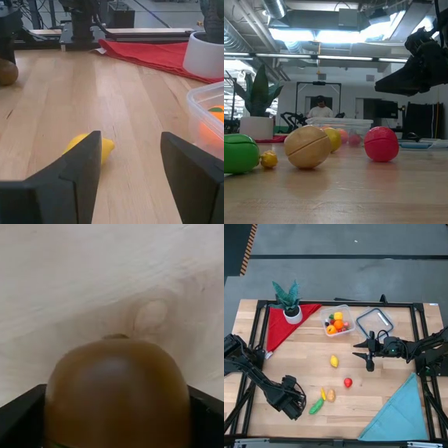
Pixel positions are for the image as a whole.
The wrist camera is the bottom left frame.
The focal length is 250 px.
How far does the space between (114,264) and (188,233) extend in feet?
0.104

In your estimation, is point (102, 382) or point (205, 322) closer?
point (102, 382)

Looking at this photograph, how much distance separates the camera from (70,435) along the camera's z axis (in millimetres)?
75

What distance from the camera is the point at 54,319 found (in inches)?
4.30

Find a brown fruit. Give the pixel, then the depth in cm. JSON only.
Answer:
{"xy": [117, 410], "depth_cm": 7.5}

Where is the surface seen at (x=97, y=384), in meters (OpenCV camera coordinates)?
(-0.005, 0.015, 0.077)

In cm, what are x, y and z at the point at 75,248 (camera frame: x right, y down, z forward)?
(-1.6, -3.7, 10.7)

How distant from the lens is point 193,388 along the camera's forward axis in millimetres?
98

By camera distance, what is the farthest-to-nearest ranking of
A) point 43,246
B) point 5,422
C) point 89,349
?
point 43,246 → point 89,349 → point 5,422

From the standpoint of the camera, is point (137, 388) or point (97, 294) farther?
point (97, 294)

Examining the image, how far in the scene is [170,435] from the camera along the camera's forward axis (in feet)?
0.253

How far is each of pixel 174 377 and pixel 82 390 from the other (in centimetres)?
3.1

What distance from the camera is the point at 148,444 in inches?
2.90

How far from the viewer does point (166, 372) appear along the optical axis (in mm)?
86

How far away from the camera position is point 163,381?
82mm

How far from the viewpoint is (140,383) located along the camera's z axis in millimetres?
78
